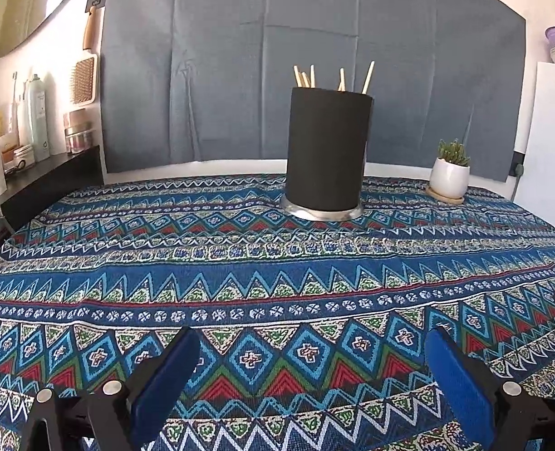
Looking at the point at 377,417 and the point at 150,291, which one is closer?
the point at 377,417

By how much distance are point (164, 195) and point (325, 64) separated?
1.385 feet

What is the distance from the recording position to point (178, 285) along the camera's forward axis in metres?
0.226

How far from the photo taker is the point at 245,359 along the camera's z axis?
0.527 ft

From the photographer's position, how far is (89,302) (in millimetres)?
194

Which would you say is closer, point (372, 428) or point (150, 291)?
point (372, 428)

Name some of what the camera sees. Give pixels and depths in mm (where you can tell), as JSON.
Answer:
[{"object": "black cylindrical holder", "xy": [329, 151], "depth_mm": 320}, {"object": "white pot", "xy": [449, 174], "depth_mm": 438}, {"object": "dark shelf", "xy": [53, 173]}, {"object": "patterned tablecloth", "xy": [267, 273], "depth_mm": 244}]

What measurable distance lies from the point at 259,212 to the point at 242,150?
29.9 cm

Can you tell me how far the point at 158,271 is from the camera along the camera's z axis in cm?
24.1

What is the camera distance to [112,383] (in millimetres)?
66

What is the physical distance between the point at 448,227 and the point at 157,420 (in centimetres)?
38.8

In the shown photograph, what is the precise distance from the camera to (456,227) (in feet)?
1.094

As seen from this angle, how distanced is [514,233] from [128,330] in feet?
1.746

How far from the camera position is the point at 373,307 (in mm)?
205

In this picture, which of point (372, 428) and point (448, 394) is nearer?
point (448, 394)

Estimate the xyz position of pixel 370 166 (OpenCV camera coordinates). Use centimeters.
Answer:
(22.4, -14.7, 64.8)

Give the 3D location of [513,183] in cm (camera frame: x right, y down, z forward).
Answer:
(79.5, -16.6, 69.9)

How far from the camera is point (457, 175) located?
1.415 ft
